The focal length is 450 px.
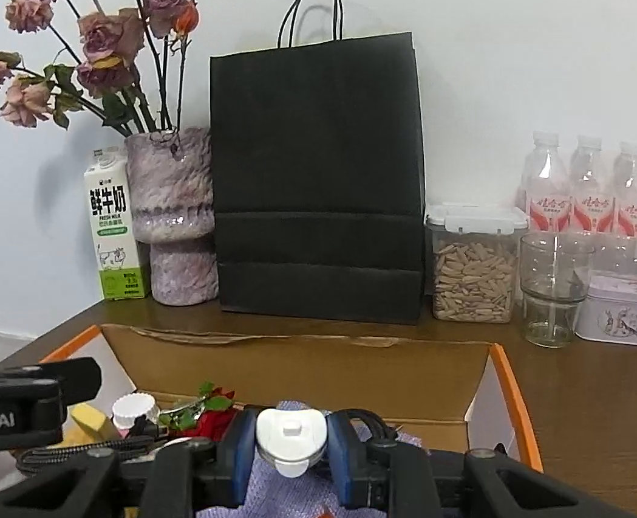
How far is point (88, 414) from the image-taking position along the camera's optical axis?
20.6 cm

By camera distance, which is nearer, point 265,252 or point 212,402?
point 212,402

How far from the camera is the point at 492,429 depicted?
24.9cm

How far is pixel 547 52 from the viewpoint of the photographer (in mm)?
488

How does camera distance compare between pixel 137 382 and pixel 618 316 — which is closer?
pixel 137 382

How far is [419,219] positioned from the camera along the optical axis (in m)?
0.479

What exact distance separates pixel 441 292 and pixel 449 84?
267 millimetres

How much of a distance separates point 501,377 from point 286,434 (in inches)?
7.50

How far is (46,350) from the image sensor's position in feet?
1.565

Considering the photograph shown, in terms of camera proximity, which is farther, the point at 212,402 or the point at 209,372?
the point at 209,372

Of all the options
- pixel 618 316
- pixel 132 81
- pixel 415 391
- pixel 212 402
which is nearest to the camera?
pixel 212 402

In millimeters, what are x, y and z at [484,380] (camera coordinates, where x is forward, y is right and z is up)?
(291, 117, -82)

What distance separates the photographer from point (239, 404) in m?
0.350

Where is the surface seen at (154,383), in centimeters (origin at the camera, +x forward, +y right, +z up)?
(36.3, -14.2, -10.6)

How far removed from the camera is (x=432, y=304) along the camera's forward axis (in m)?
0.554

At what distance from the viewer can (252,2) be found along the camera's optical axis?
0.570m

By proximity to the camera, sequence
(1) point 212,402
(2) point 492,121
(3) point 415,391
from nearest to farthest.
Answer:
(1) point 212,402, (3) point 415,391, (2) point 492,121

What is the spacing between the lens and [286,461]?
11.3 centimetres

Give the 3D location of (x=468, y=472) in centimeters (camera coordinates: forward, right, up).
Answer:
(8.0, 3.1, -4.2)

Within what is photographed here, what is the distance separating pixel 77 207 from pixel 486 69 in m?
0.709

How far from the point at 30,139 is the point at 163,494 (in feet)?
2.981

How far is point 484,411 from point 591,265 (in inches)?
11.69

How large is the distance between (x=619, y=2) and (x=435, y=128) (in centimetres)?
33.8
